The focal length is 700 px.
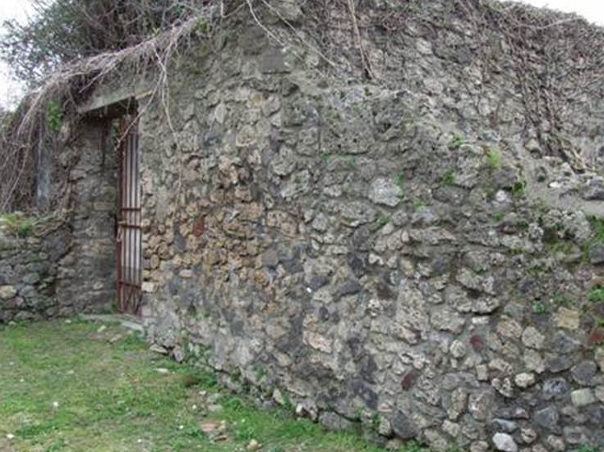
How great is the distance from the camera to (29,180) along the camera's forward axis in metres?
9.19

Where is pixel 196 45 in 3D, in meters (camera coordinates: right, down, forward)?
(-0.87, -1.50, 5.87)

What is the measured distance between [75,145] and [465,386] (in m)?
6.13

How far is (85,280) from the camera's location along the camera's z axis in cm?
843

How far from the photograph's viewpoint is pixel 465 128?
578 cm

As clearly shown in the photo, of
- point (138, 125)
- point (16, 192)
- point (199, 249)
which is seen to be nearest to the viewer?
point (199, 249)

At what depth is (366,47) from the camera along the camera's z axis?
17.6 feet

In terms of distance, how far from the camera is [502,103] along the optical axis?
624cm

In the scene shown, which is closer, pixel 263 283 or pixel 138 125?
pixel 263 283

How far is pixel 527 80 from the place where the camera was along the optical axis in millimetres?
6566

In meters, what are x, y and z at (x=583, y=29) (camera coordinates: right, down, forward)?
(2.97, -2.08, 7.40)

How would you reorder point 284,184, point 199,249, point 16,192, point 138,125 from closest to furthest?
1. point 284,184
2. point 199,249
3. point 138,125
4. point 16,192

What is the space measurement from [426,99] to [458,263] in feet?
6.37

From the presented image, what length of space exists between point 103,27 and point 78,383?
13.0 ft

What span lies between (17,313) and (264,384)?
4300 millimetres

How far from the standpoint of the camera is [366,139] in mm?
4256

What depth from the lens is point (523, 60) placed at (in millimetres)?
6591

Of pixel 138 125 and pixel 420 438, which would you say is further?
pixel 138 125

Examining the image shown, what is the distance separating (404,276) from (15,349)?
4.54 meters

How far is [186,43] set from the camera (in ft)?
19.7

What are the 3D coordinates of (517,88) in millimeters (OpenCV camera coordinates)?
(1982, -1268, 6443)

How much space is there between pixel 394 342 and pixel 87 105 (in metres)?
5.31

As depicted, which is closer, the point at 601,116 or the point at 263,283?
the point at 263,283
